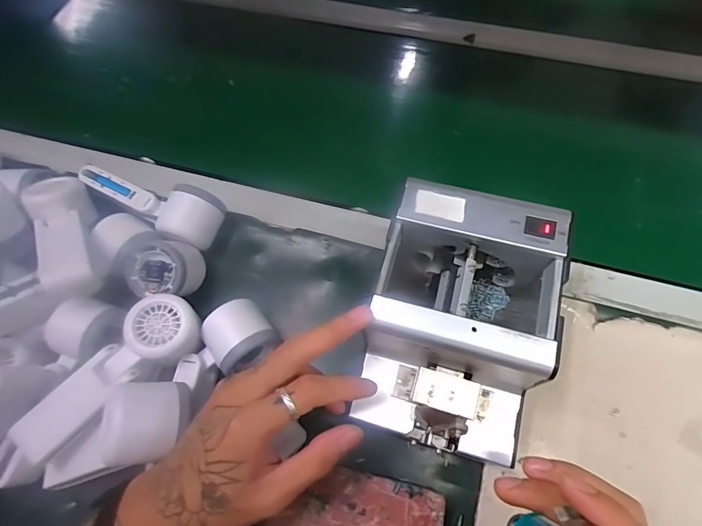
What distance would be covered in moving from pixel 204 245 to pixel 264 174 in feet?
1.811

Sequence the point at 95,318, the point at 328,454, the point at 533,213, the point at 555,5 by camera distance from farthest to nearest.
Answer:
the point at 555,5 → the point at 95,318 → the point at 533,213 → the point at 328,454

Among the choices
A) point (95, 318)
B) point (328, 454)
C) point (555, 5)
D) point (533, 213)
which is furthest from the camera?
point (555, 5)

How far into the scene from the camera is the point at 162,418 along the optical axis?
31.4cm

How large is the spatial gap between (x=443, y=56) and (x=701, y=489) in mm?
1417

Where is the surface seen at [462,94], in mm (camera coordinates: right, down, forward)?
(412, -622, 1548)

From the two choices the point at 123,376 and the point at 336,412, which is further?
the point at 123,376

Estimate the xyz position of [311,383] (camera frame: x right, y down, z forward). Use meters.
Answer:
(-0.025, 0.076, 0.267)

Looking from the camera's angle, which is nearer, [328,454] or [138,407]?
[328,454]

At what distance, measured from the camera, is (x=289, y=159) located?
100.4 cm

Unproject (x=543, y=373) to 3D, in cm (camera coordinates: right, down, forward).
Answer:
(12.1, 7.0, 26.3)

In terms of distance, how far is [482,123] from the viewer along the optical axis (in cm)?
162.2

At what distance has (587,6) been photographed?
43.20 inches

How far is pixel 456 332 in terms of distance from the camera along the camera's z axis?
10.78 inches

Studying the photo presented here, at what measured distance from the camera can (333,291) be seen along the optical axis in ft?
1.499

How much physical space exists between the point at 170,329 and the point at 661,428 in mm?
435

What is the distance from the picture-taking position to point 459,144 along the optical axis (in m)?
1.665

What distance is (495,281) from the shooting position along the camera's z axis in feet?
1.187

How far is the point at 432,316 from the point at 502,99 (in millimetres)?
1541

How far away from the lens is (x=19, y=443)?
353 millimetres

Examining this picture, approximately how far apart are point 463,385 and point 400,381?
0.049 m

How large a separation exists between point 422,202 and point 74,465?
0.354 m

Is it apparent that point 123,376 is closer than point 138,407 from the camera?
No
